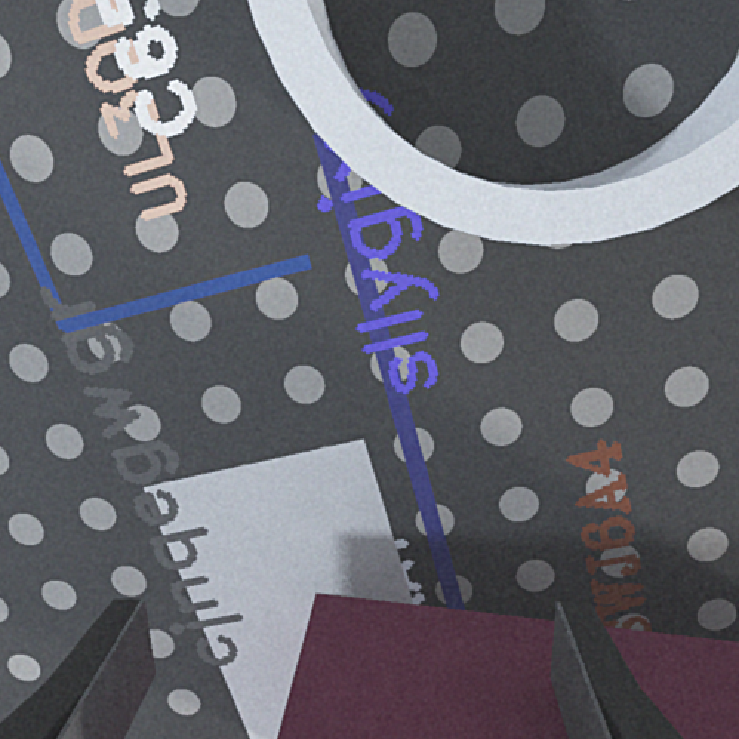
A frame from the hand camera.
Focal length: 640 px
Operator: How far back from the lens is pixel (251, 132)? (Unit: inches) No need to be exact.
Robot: 5in
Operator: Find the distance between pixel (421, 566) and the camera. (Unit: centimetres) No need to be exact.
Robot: 15cm
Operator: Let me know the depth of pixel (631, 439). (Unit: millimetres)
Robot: 131mm
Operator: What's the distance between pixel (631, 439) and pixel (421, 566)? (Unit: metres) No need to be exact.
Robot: 0.05m
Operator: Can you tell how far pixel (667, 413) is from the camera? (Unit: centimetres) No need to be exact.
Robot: 13cm
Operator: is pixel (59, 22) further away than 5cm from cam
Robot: Yes
